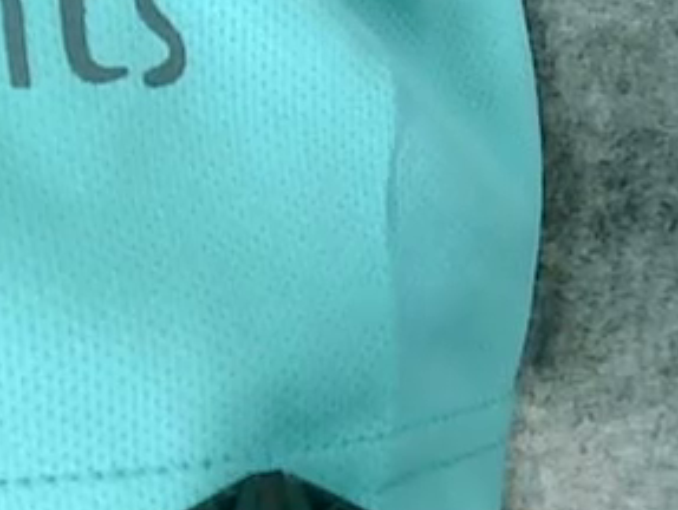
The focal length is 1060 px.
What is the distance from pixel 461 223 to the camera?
0.143 m

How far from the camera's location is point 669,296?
179 millimetres

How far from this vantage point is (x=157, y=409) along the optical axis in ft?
0.382

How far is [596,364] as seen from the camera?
0.182m

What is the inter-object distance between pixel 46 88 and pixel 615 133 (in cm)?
9.9

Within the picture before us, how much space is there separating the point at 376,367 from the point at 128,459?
1.20 inches

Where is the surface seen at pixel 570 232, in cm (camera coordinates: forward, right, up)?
(18.1, 3.9, 0.4)

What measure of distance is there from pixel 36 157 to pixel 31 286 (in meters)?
0.014

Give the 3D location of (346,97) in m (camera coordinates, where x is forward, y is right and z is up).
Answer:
(0.131, 0.001, 0.019)

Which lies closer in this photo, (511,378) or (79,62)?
(79,62)

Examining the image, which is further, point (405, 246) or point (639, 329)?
point (639, 329)

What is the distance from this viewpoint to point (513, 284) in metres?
0.151

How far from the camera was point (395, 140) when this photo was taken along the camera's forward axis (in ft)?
0.443

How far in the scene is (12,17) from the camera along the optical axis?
4.55 inches

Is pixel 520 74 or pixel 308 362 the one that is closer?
pixel 308 362

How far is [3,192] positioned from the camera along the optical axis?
0.112 m

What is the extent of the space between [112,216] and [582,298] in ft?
0.306

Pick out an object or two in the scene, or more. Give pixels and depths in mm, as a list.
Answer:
- teal shirt (22, 230): 112 mm
